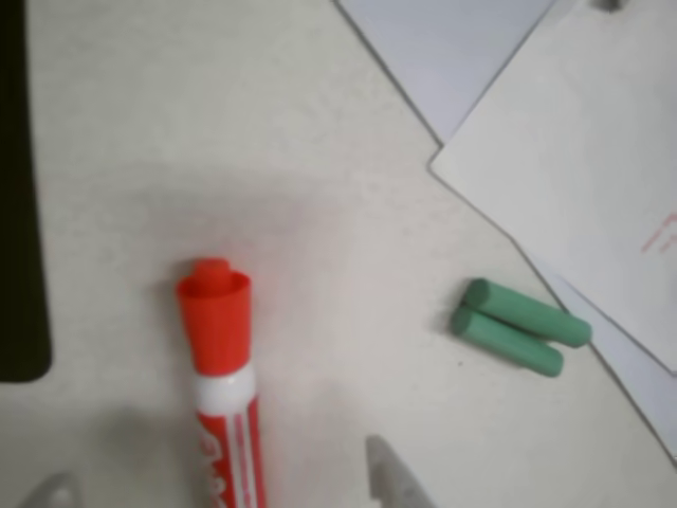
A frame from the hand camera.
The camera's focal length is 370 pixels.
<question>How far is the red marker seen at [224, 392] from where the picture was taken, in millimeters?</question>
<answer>104 millimeters</answer>
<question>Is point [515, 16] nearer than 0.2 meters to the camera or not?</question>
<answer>Yes</answer>
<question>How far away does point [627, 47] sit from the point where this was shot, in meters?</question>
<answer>0.11 meters</answer>
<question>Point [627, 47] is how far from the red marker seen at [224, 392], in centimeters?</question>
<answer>16 centimeters</answer>
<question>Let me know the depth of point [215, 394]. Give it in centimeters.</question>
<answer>10 centimeters</answer>
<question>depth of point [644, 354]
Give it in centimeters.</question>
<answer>15 centimeters</answer>
